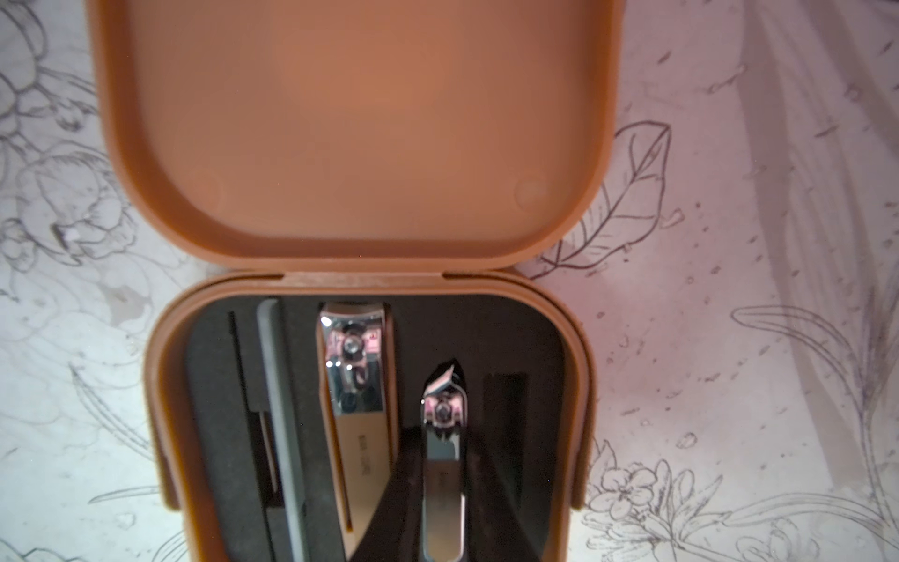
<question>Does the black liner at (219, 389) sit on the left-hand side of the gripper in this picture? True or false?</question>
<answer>true</answer>
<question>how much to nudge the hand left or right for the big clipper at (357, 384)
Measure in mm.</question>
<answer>Roughly 22 mm left for the big clipper at (357, 384).</answer>
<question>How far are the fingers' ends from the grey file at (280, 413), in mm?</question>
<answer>It measures 48 mm.</answer>
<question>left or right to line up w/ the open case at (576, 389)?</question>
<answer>That's right.</answer>
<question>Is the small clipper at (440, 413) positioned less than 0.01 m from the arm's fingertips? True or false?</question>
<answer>false</answer>
